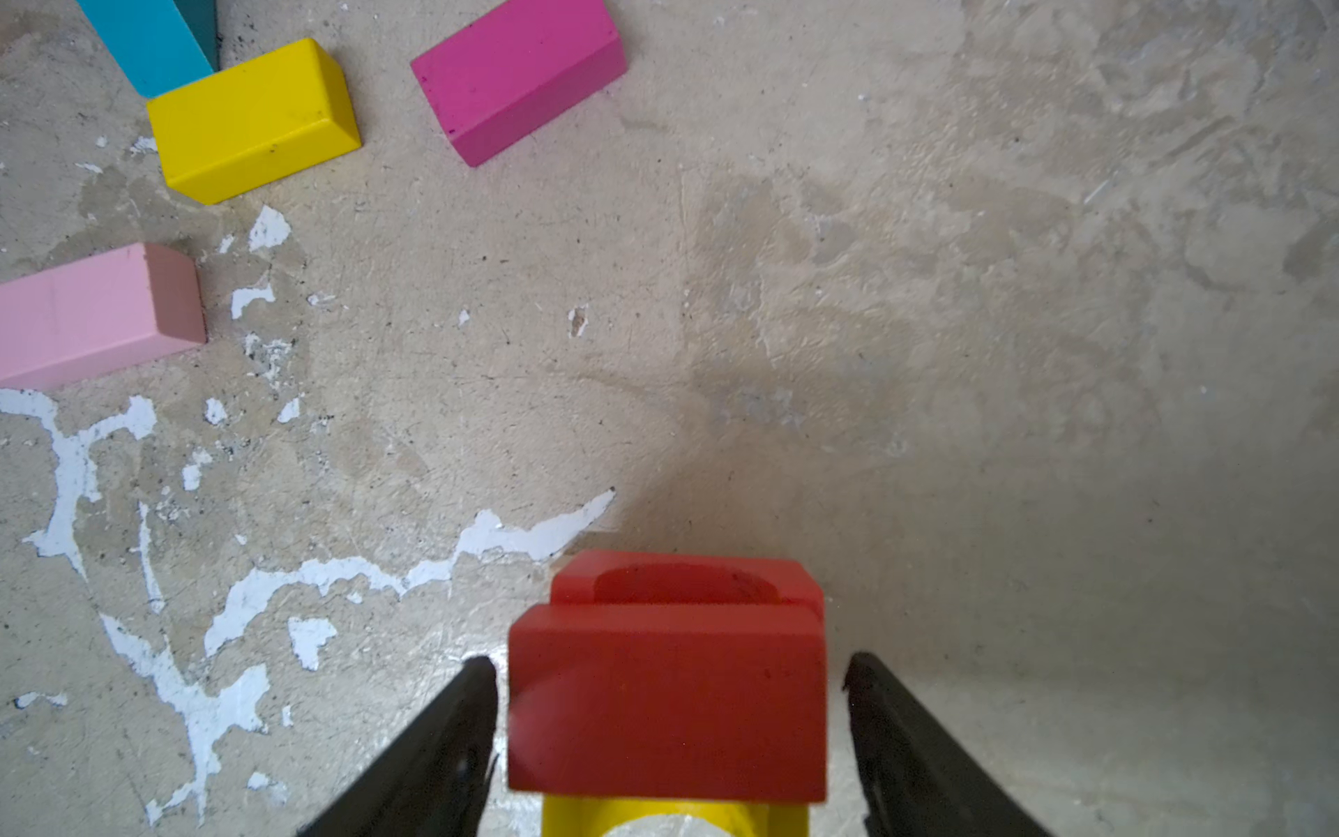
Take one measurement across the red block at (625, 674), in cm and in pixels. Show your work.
Physical size ≈ 5.7 cm
Edges: (509, 670), (826, 682)
Apparent size = √((826 - 509)² + (682 - 670)²) = 317 px
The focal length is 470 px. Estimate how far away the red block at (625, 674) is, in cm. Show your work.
Depth = focal length · physical size / apparent size = 470 · 5.7 / 317 = 8.5 cm
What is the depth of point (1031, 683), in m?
0.140
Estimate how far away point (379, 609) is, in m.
0.152
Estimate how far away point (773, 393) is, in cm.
14.8
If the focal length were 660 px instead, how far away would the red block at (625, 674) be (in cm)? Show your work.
Depth = focal length · physical size / apparent size = 660 · 5.7 / 317 = 11.9 cm
